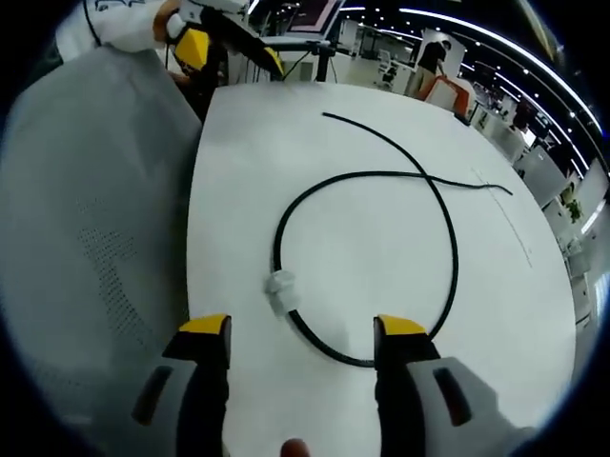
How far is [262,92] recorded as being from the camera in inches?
16.23

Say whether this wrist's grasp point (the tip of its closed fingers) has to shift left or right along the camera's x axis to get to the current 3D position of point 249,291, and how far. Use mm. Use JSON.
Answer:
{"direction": "left", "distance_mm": 50}

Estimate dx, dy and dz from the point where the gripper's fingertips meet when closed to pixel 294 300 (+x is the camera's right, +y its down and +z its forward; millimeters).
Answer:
(-12, -6, 26)

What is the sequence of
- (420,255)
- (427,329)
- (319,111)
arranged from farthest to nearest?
(319,111), (420,255), (427,329)

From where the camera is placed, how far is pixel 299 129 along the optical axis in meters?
0.31

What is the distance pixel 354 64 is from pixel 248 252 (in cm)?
505.7

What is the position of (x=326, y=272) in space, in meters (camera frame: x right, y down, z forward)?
(0.018, 0.038, 0.172)

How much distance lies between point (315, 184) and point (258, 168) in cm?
7.5

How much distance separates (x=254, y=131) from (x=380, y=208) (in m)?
0.23

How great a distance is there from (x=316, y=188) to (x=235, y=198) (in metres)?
0.09

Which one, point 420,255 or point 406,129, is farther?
point 406,129

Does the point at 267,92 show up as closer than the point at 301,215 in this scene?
No

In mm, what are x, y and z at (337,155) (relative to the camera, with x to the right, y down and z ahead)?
(46, -107, 274)

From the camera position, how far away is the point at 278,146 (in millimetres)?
273

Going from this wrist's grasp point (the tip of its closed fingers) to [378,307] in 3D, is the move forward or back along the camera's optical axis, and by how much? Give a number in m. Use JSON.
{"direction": "forward", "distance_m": 0.032}

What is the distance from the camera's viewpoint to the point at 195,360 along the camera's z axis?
55 millimetres

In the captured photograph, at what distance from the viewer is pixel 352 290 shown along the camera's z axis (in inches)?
6.47

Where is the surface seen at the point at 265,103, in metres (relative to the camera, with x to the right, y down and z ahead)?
(-0.087, -0.274, 0.369)

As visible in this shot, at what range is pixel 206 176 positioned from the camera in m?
0.22

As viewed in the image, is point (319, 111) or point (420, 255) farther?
point (319, 111)

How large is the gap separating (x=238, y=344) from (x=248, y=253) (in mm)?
79

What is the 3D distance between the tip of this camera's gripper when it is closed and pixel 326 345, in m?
0.03

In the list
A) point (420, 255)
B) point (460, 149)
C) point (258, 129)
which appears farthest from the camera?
point (460, 149)

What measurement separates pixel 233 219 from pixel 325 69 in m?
0.67

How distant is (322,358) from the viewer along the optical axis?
13.0cm

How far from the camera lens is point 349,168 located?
0.26 meters

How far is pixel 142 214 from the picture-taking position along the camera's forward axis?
166mm
